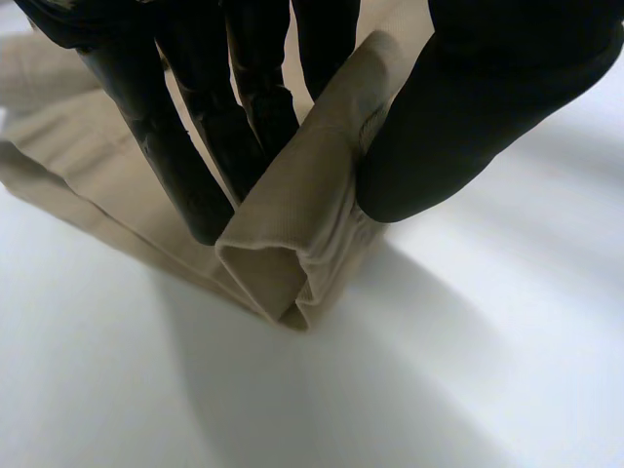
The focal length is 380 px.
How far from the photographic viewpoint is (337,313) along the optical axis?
0.24 meters

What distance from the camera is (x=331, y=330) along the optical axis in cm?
23.4

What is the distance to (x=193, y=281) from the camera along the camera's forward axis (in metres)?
0.27

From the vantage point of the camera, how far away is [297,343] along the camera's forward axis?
236mm
